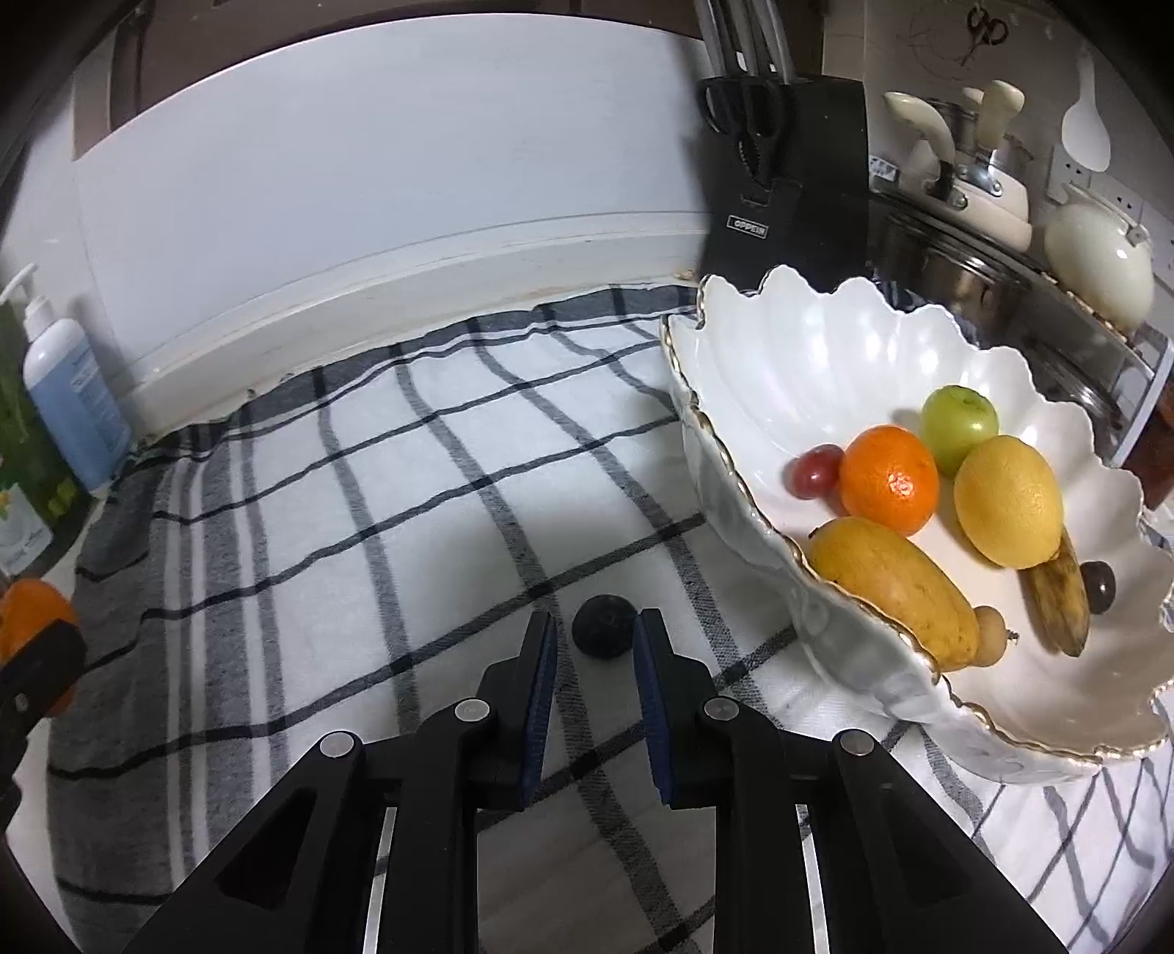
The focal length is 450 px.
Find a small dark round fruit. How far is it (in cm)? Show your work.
Position in the image: (604, 624)
Opposite edges: (598, 659), (608, 594)
Span in pixels = √((608 - 598)² + (659 - 594)²) = 66 px
Actual span ≈ 2.1 cm
Depth = focal length · actual span / span in pixels = 450 · 2.1 / 66 = 14.3 cm
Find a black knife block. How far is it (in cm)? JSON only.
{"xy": [793, 177], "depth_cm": 25.1}
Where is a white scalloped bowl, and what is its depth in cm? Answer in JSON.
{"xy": [771, 382], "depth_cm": 20.9}
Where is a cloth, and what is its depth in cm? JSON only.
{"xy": [367, 514], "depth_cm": 17.9}
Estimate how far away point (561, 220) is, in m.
0.318
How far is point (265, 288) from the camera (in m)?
0.235
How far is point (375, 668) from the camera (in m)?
0.132
